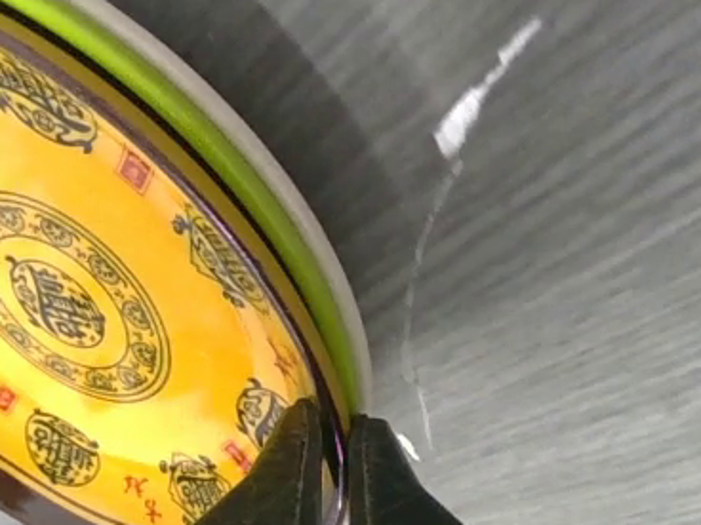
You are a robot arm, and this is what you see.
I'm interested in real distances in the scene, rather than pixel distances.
Measure pixel 467,506 to pixel 260,221, straight line. 100 millimeters
please estimate depth for pixel 260,221 124 millimeters
Which is the more distant of pixel 4,120 and pixel 467,506? pixel 467,506
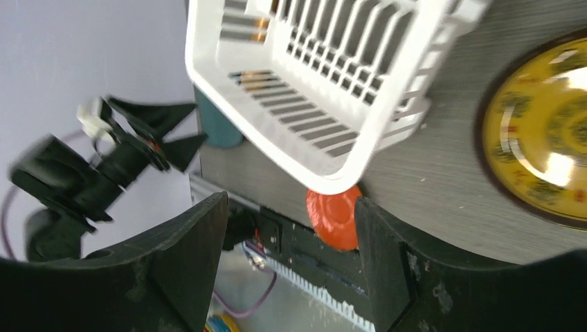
Measure pixel 518,78 to pixel 151,111, straight line. 433 millimeters
please estimate depth for pixel 4,234 617 millimeters
Which is the more distant of pixel 426,195 and pixel 518,78? pixel 426,195
